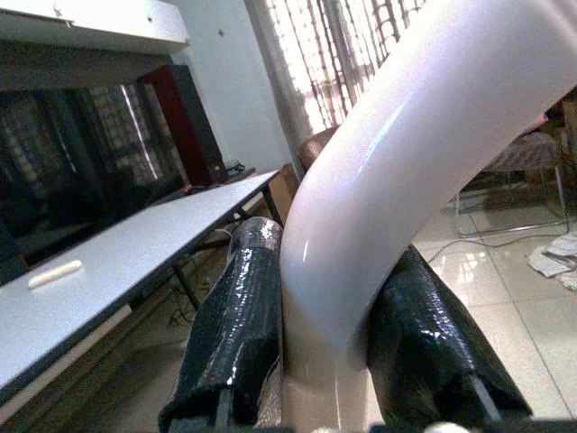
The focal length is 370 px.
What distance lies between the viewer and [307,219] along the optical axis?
66mm

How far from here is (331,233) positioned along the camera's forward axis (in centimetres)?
6.3

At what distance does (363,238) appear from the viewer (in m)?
0.062

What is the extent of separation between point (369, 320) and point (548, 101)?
5.2 centimetres

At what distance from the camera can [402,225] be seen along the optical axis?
6.2 centimetres

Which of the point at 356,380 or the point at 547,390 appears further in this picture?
the point at 547,390

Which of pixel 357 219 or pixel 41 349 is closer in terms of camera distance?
pixel 357 219

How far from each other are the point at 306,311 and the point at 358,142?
3.2 centimetres

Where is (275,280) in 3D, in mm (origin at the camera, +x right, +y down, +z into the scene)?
(-2, 13, 70)

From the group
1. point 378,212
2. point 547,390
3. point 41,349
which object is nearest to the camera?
point 378,212

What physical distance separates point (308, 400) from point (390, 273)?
0.113 ft

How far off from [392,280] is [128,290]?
2.422 feet

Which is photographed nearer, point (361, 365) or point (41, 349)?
point (361, 365)

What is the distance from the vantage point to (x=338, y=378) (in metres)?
0.074

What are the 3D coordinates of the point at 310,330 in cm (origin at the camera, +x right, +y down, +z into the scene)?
(0.4, 2.2, 7.0)

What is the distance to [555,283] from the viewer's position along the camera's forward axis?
3.965ft

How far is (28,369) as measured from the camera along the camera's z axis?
1.726ft

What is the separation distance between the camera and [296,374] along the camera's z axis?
7.5cm

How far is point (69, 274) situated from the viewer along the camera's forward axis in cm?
100.6

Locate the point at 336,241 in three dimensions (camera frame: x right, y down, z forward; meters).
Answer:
(0.008, 0.005, 0.063)

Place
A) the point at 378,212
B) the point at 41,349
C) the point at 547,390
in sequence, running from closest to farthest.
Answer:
the point at 378,212 → the point at 41,349 → the point at 547,390

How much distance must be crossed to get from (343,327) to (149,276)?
2.477ft
